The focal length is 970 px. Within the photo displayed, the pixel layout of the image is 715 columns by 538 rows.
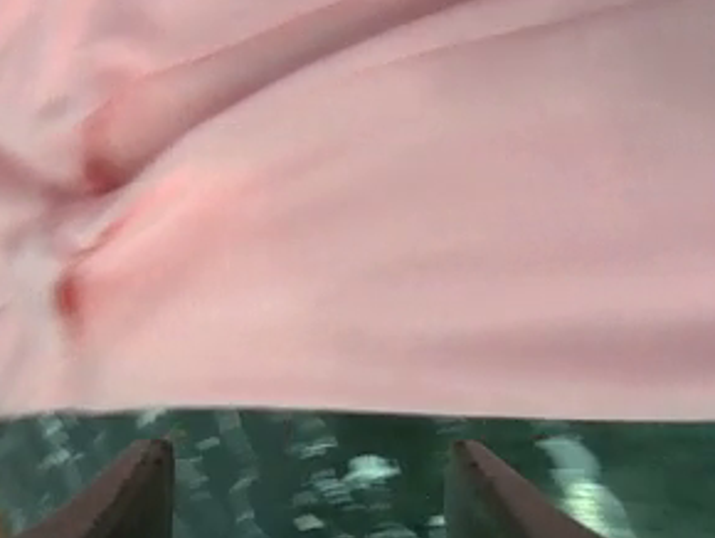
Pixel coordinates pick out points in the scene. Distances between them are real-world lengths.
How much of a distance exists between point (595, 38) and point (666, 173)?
0.098ft

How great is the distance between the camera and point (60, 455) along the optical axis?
45.9 cm

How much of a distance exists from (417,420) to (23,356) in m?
0.195

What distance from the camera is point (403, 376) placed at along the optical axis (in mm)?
263

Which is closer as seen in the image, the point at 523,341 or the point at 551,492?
the point at 523,341

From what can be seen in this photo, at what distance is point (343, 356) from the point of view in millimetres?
273

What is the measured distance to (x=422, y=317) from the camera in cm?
24.8

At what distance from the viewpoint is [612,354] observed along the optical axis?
222 millimetres

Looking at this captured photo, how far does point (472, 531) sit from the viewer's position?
123mm

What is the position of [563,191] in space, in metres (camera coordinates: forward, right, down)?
(0.207, 0.043, -0.016)

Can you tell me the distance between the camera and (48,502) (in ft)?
1.662

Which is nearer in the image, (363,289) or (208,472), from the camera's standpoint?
(363,289)

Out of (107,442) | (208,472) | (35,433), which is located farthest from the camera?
(35,433)

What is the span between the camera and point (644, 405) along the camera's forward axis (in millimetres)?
222

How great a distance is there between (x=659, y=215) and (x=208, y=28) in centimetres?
11.8

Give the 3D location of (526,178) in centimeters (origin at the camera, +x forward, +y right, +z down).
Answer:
(21.1, 3.6, -1.9)

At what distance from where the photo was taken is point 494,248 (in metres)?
0.226

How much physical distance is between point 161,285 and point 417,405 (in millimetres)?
92

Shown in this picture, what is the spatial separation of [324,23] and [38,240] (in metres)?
0.152

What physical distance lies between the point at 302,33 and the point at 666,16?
0.085 metres

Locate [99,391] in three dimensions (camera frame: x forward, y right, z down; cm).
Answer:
(36.6, -9.9, 4.7)

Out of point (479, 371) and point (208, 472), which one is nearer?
point (479, 371)

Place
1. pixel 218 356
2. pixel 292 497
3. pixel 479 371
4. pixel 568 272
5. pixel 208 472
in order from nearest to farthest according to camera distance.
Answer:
pixel 568 272 < pixel 479 371 < pixel 218 356 < pixel 292 497 < pixel 208 472
